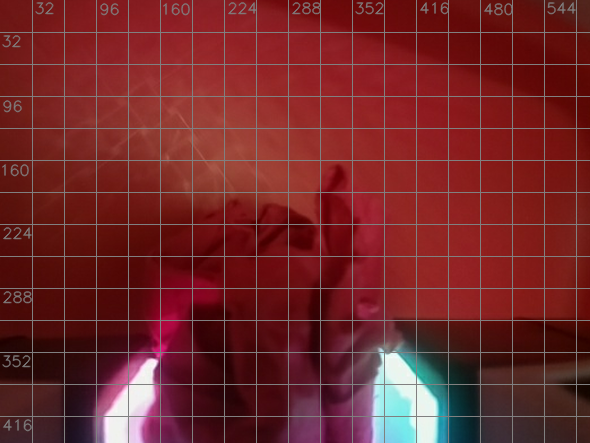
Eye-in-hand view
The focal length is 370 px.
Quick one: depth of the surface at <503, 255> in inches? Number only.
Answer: 5.9
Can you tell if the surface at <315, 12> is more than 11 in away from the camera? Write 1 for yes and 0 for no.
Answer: 0
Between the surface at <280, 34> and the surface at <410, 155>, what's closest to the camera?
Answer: surface at <280, 34>
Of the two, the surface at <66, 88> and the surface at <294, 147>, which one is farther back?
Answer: surface at <294, 147>
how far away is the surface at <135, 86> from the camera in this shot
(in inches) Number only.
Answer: 3.7
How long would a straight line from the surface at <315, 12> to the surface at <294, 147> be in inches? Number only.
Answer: 1.6
